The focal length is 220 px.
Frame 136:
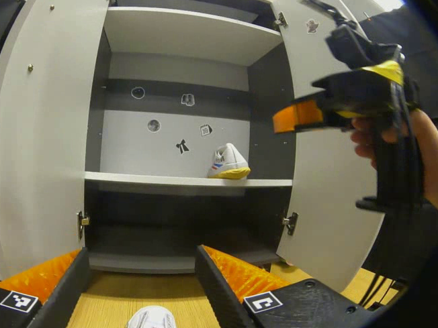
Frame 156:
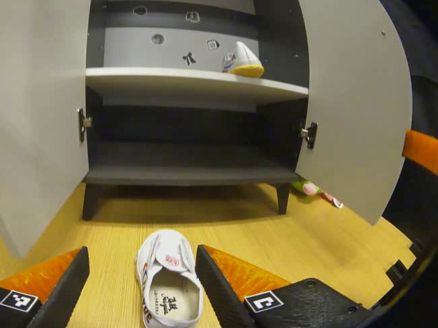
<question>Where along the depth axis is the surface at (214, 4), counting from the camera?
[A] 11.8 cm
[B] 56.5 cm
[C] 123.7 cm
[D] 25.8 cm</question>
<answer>[B] 56.5 cm</answer>
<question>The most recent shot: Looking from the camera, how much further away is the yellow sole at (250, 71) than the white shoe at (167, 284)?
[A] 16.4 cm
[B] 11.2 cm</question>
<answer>[B] 11.2 cm</answer>
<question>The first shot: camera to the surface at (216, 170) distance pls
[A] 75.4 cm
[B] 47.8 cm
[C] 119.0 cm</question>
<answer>[B] 47.8 cm</answer>
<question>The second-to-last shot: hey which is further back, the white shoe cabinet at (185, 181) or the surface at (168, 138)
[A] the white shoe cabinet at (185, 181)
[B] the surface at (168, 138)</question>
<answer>[B] the surface at (168, 138)</answer>
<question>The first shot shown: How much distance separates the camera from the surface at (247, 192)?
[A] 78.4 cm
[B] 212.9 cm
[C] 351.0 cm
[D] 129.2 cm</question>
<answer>[A] 78.4 cm</answer>
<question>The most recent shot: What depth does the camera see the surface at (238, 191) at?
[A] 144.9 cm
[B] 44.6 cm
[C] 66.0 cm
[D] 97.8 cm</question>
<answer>[C] 66.0 cm</answer>
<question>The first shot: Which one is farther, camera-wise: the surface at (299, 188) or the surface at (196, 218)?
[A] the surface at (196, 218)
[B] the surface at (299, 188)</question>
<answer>[A] the surface at (196, 218)</answer>
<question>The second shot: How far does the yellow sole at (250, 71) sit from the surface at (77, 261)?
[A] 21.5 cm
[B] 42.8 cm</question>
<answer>[B] 42.8 cm</answer>
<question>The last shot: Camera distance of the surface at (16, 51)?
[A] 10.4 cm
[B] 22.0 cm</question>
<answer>[A] 10.4 cm</answer>
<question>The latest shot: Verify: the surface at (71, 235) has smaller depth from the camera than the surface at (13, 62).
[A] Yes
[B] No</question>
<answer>[B] No</answer>
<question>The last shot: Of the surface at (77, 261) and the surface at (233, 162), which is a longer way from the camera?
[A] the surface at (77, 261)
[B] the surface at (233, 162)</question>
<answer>[B] the surface at (233, 162)</answer>
